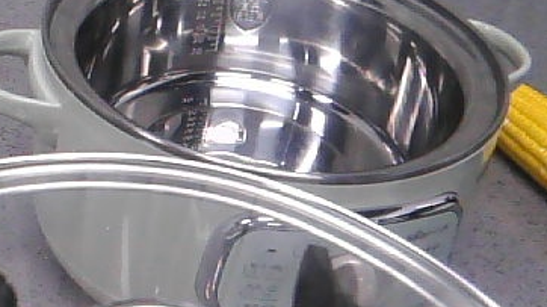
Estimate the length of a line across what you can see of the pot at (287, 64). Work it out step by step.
Actual size ≈ 22.0 cm
Edges: (43, 15), (494, 136)
Size in pixels = √((494 − 43)² + (136 − 15)²) = 467 px
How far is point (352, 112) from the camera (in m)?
0.47
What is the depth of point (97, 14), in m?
0.41
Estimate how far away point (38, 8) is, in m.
0.66
